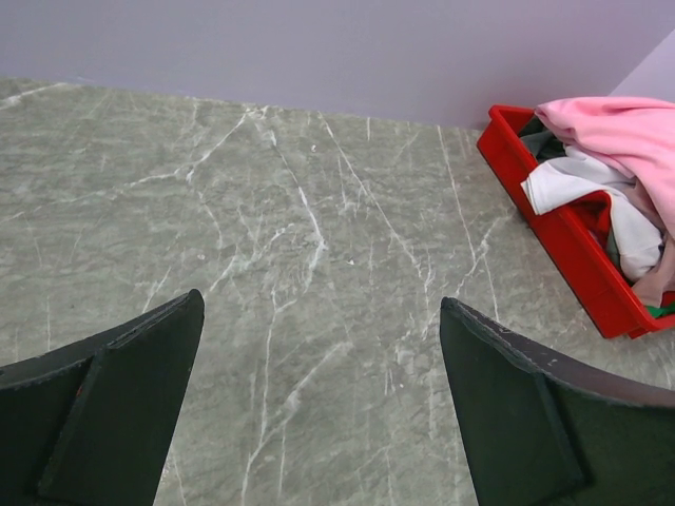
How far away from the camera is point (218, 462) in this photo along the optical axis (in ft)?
1.125

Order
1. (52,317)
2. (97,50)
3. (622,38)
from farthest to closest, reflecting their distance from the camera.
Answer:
(622,38) → (97,50) → (52,317)

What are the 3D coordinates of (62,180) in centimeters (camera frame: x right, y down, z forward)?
(-29.4, -8.1, 43.9)

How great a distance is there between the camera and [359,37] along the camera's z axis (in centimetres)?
58.3

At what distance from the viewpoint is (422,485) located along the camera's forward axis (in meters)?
0.389

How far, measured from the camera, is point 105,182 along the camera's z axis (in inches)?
17.99

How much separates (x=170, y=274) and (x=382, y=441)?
0.269m

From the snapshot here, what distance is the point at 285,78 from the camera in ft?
1.988

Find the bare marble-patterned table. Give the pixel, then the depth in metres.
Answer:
(316, 211), 0.541 metres

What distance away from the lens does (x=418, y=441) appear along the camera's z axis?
1.352ft

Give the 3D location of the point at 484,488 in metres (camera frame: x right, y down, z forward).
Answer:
(0.038, 0.060, 0.105)

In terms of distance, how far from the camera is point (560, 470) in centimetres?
6.9

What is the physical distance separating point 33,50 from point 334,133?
396 millimetres

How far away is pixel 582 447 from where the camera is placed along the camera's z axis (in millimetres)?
63

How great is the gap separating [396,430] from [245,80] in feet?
1.645

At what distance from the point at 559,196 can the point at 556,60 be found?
290 millimetres

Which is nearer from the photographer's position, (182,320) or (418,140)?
(182,320)

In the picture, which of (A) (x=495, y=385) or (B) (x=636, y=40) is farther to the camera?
(B) (x=636, y=40)
